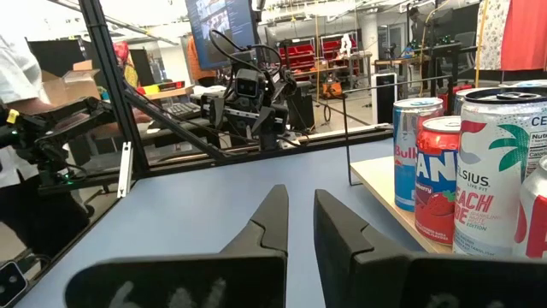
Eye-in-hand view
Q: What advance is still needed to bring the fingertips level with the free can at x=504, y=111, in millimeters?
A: The free can at x=504, y=111: 82 mm.
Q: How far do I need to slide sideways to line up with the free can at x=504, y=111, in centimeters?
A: Close to 13.8 cm to the right.
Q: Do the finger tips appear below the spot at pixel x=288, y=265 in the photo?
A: No.
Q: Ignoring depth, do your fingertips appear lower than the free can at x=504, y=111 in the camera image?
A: Yes.
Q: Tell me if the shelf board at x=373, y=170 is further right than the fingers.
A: Yes.
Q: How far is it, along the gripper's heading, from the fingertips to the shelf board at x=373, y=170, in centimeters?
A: Something like 34.9 cm.
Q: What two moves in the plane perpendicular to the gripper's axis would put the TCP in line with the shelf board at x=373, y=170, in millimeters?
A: It's 159 mm to the right and 139 mm down.
